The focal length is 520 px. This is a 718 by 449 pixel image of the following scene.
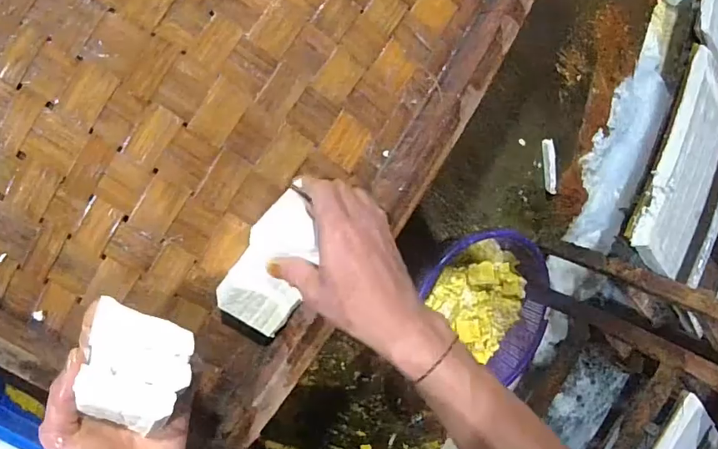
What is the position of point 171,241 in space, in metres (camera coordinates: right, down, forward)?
(-0.154, 0.013, 0.406)

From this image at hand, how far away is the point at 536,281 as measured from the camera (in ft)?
3.46

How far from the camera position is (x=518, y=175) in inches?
45.49

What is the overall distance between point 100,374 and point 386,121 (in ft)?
1.09

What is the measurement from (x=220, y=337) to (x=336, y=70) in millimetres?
260

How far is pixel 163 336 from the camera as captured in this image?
0.29 metres

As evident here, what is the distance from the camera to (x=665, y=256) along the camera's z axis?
0.96 metres

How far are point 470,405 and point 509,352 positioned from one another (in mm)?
822

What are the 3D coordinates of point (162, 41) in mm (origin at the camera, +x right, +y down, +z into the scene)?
(-151, -150, 374)

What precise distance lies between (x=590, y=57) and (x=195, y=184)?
1169mm

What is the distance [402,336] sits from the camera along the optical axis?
333 millimetres

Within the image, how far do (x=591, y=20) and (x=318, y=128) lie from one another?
109.8 cm

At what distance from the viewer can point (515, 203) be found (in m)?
1.16

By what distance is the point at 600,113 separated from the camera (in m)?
1.24

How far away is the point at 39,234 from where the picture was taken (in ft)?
1.18

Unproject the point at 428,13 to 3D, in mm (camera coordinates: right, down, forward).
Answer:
(75, -206, 476)

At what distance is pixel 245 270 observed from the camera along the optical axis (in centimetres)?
42.6
